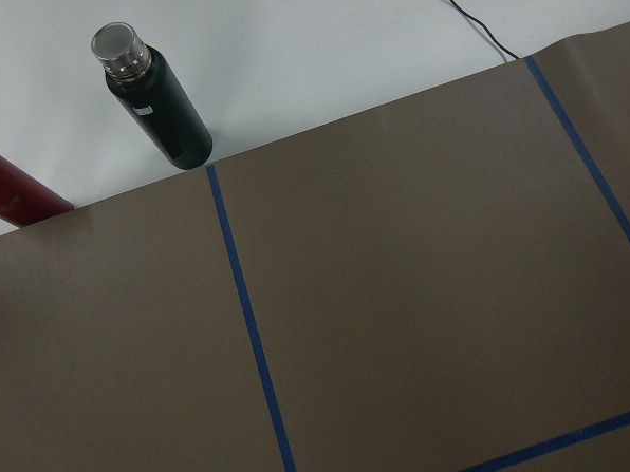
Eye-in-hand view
Depth to the surface at (471, 454), please. In centimeters, please. 45.3
Of the two, the surface at (471, 457) and the surface at (618, 41), which one is farther back? surface at (618, 41)
Give me the range from the camera to the surface at (340, 291). In centimeters, please. 51.6
What's the range from the camera to the surface at (130, 404), in centimeters? 50.3
Give me the range from the camera to the surface at (311, 340). In centimeters, please. 50.3
Please verify whether the lens is less than 100 centimetres from the surface at (470, 189). Yes.
